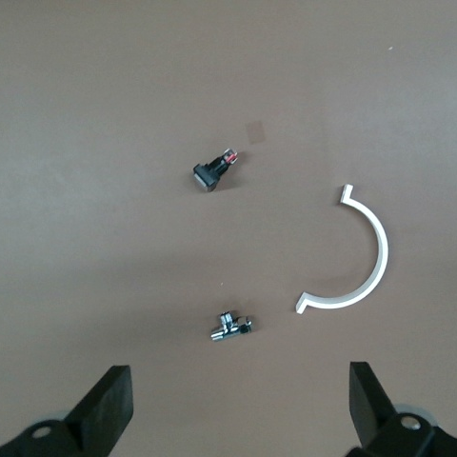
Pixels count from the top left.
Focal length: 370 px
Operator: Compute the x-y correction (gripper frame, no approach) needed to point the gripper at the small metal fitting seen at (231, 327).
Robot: 4.0 cm left, 11.0 cm down.
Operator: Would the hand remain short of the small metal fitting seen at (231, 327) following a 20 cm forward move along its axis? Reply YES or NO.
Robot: YES.
